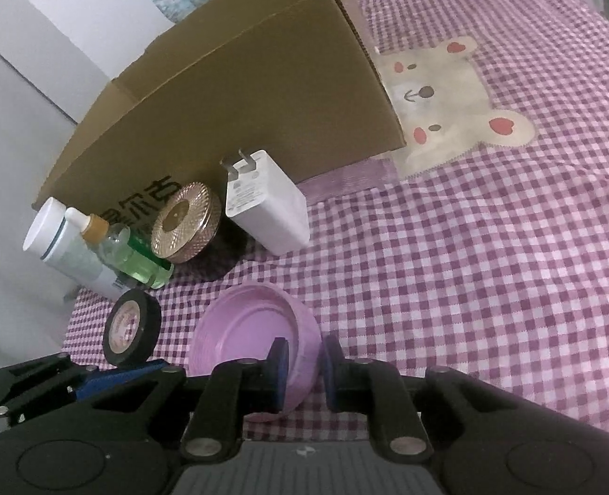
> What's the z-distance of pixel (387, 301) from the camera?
about 157 millimeters
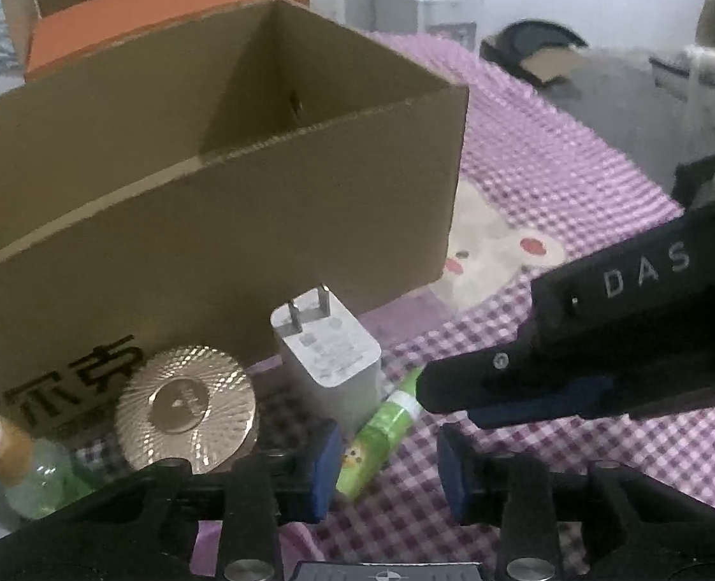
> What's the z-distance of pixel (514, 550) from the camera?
about 63 millimeters
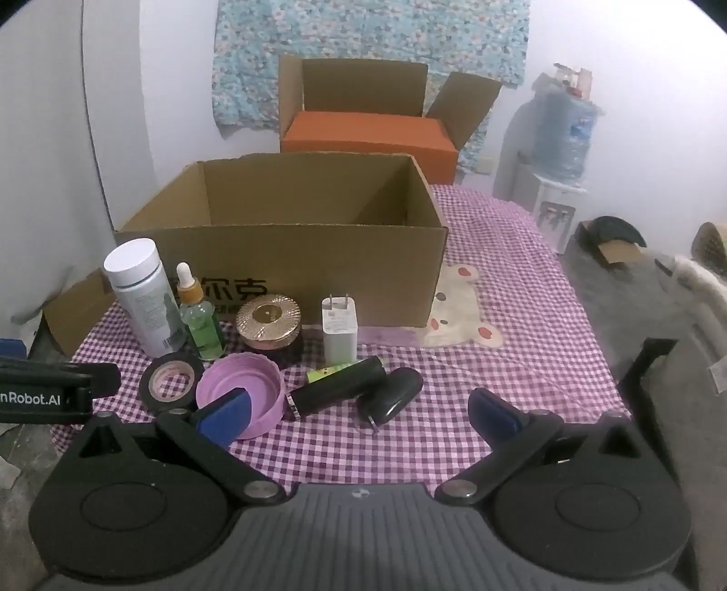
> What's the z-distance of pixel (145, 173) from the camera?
about 863 millimeters
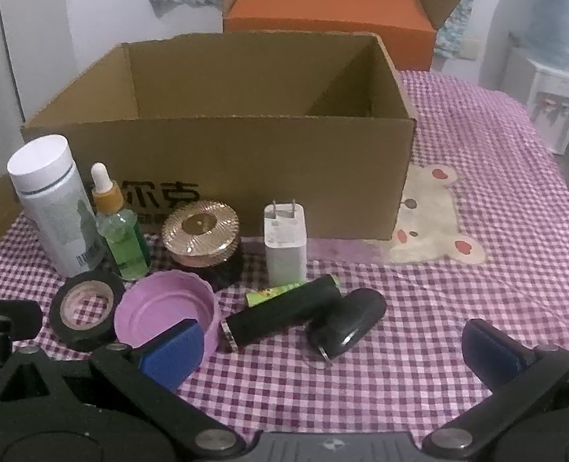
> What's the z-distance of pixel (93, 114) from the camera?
about 364 millimeters
